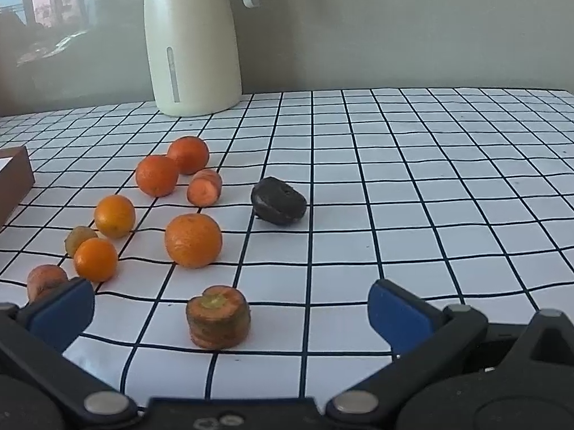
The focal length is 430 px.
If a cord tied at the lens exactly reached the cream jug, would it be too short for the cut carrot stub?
No
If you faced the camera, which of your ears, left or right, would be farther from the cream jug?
Left
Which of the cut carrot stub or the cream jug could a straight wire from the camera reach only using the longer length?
The cream jug
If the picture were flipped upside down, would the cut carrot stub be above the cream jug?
Yes
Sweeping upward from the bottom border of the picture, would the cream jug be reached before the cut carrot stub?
No
